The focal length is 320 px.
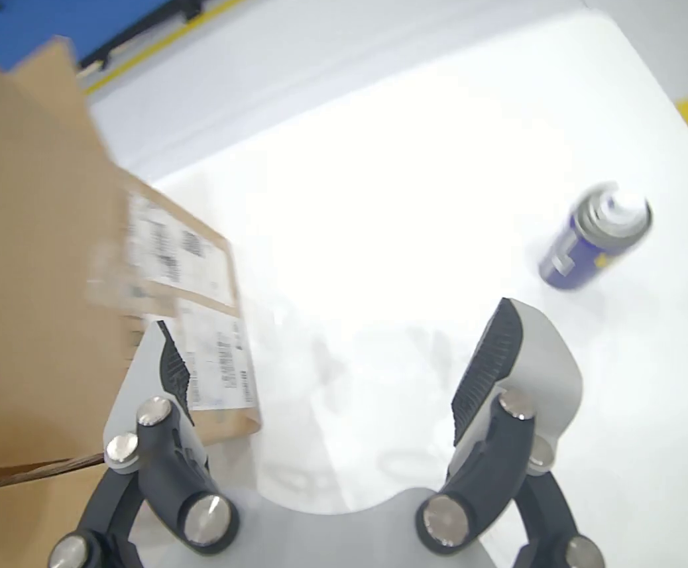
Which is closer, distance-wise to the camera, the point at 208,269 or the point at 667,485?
the point at 667,485

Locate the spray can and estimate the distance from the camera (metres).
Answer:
(590, 244), 0.201 metres

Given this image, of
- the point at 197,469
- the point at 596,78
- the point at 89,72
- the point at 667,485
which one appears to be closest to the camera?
the point at 197,469

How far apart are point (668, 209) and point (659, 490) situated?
0.741 feet

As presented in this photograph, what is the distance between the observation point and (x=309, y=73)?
135.6cm

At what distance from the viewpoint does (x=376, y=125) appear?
1.260 feet

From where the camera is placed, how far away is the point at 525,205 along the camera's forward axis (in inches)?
11.92

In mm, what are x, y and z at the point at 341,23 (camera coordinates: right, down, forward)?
(-13, -1135, 1379)

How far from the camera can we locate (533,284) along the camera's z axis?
28.2 centimetres

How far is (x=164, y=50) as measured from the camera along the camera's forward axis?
189.1 centimetres

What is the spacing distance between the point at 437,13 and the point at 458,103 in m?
1.232

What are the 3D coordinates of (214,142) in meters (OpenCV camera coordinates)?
(-0.598, -0.629, 1.459)

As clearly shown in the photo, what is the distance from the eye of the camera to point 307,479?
11.86 inches

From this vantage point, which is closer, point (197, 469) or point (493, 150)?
point (197, 469)

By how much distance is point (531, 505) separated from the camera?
7.3cm

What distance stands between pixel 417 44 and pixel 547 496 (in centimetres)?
150.1

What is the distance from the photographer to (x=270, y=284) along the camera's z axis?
37.1 centimetres

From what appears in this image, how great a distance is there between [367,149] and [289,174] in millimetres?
103
